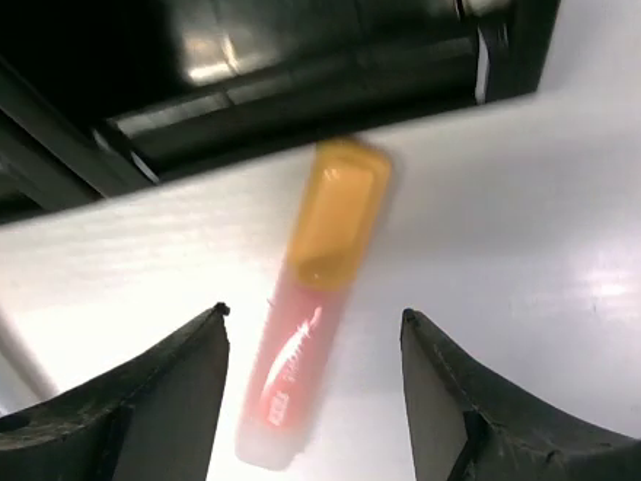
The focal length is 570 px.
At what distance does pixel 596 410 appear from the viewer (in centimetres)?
19.9

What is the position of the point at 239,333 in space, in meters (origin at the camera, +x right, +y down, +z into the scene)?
(-0.028, 0.032, 0.201)

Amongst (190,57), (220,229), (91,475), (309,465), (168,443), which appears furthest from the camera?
(309,465)

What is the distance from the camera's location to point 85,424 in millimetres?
74

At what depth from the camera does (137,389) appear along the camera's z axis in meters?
0.092

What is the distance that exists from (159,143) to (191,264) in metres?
0.062

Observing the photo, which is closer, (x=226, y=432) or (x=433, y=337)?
(x=433, y=337)

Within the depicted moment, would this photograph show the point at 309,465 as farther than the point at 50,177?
Yes

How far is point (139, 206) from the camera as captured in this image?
0.628 ft

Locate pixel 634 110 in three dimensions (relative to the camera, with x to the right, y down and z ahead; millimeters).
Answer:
(97, -40, 174)

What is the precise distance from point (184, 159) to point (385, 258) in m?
0.075

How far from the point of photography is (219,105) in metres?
0.135

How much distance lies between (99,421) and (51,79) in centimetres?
8.3

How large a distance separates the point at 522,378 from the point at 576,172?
7.3 cm

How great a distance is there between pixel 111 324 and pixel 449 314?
118mm

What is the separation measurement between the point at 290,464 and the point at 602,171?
15.0cm

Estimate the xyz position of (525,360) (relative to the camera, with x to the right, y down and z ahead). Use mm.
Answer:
(71, 42, 196)

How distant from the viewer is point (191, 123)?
0.454ft

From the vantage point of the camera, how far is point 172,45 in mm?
166

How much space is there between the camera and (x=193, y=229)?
0.192m

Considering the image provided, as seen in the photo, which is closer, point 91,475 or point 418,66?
point 91,475

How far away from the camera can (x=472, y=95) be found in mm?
143

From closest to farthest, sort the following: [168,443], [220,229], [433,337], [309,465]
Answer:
[168,443], [433,337], [220,229], [309,465]
